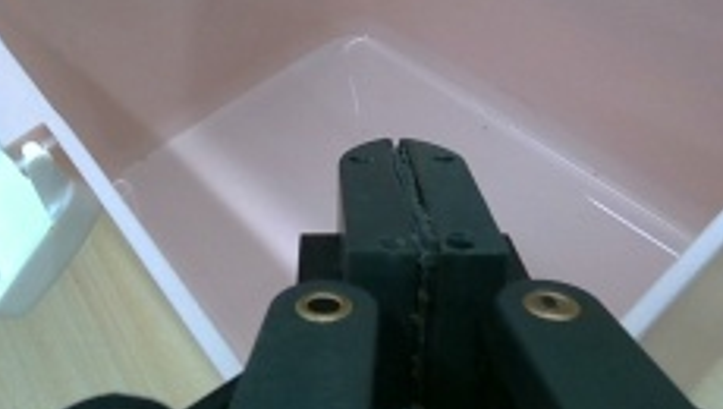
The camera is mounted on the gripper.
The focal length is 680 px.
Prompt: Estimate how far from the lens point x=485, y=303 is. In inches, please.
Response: 3.1 inches

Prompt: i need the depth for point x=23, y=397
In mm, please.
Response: 227 millimetres

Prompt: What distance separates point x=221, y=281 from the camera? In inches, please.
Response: 9.7 inches

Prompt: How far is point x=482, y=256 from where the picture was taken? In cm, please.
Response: 7.9 centimetres

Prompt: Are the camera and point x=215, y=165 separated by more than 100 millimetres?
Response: yes

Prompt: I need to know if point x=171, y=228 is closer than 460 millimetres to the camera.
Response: yes

